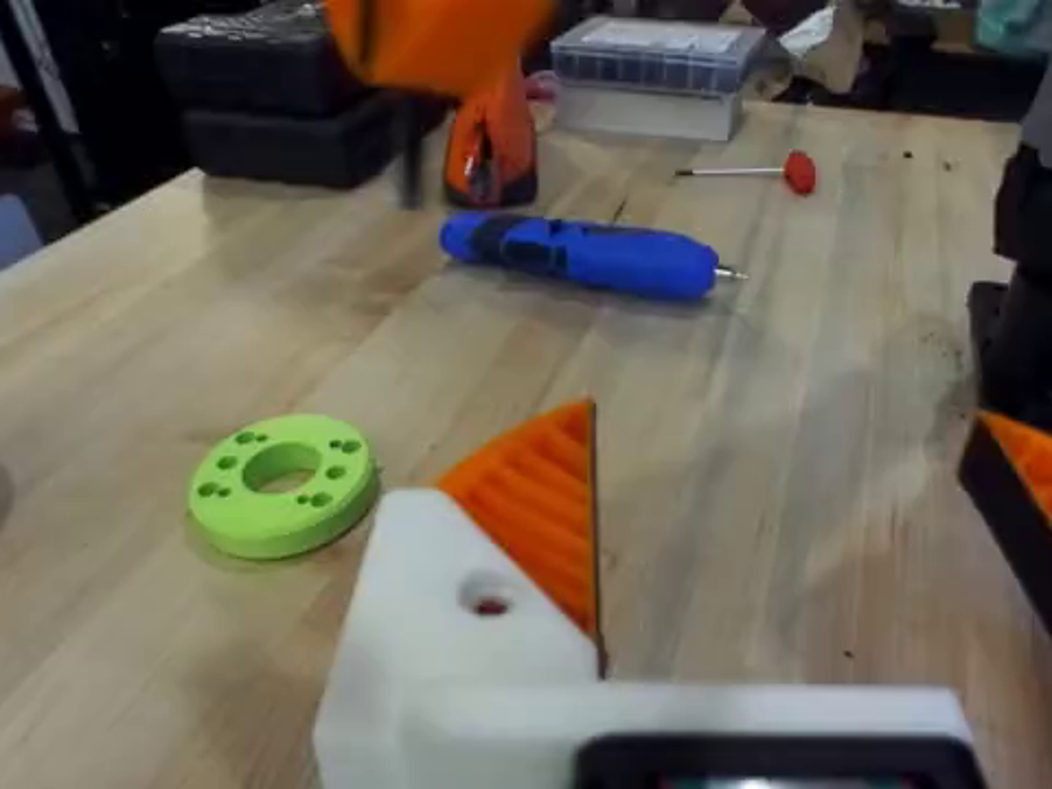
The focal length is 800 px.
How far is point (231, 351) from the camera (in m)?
0.517
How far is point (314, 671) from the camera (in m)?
0.328
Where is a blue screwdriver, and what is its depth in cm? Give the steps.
Location: (652, 264)
Endpoints: (441, 233), (747, 277)
Span in the image = sqrt((747 - 441)**2 + (277 - 233)**2) = 309 px
Actual span ~ 22.7 cm
Depth = focal length * actual span / span in the image = 800 * 22.7 / 309 = 58.8 cm
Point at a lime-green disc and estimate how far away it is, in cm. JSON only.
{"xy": [261, 522], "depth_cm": 36.8}
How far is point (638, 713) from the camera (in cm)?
10.0
